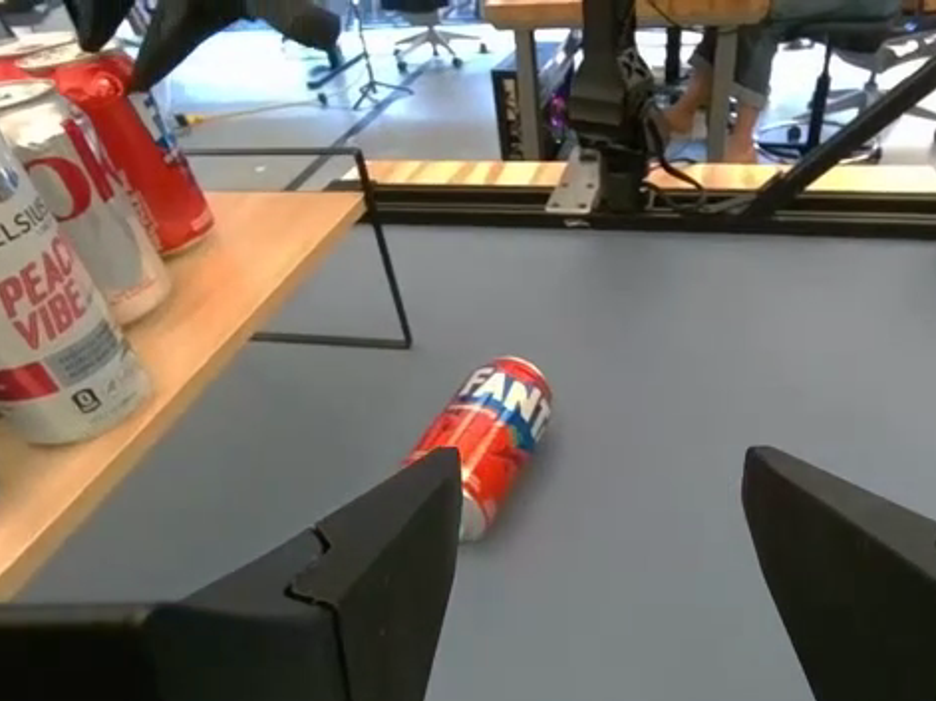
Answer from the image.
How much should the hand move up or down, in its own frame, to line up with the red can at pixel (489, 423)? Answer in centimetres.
down: 11.5 cm
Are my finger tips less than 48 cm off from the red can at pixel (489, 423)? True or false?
true
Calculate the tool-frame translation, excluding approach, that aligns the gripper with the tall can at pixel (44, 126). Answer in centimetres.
left: 24.0 cm / up: 5.8 cm
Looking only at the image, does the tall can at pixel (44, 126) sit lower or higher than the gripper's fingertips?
higher
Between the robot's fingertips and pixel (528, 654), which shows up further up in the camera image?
the robot's fingertips
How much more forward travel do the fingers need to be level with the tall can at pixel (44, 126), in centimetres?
approx. 21.5 cm
